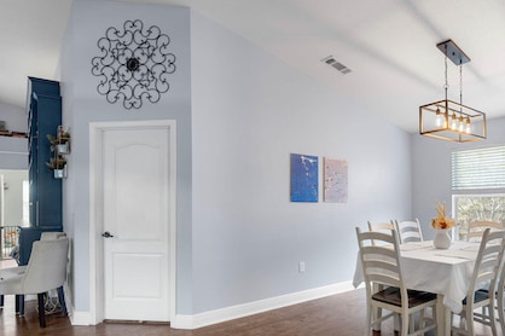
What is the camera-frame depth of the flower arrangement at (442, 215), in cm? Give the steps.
Opposite edges: (442, 203), (442, 230)
Real size across the view ≈ 26.7 cm
Apparent size = 230 - 203 = 27 px
Focal length ≈ 360 px
Distance = focal length × real size / apparent size = 360 × 26.7 / 27 = 356.0 cm
